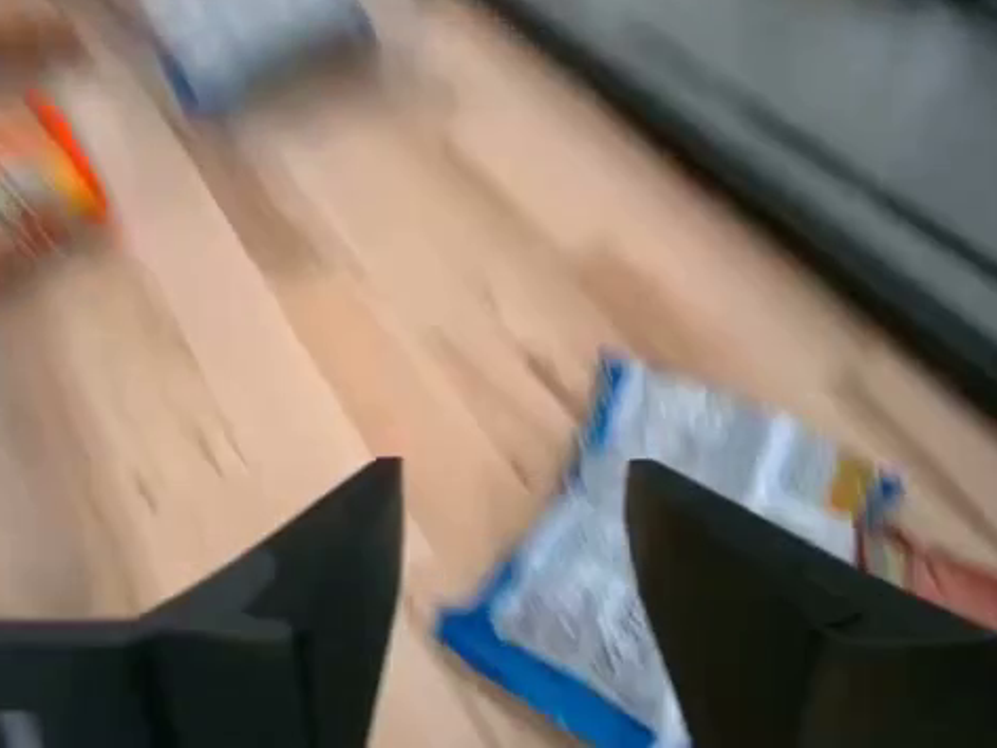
Along the gripper's forward direction, how far do the fingertips have left to the blue packet at pixel (584, 590) (cm)?
Moving straight along its axis, the tool tip reaches the level of the blue packet at pixel (584, 590) after 6.6 cm.
How far sideways must you move the gripper to be aligned with the blue packet at pixel (584, 590) (cm)?
The horizontal offset in the image from the tool tip to the blue packet at pixel (584, 590) is 2.7 cm right.
in gripper frame, up/down to the blue packet at pixel (584, 590) (cm)?
The gripper's vertical error to the blue packet at pixel (584, 590), expressed in its own frame, is 7.0 cm down.
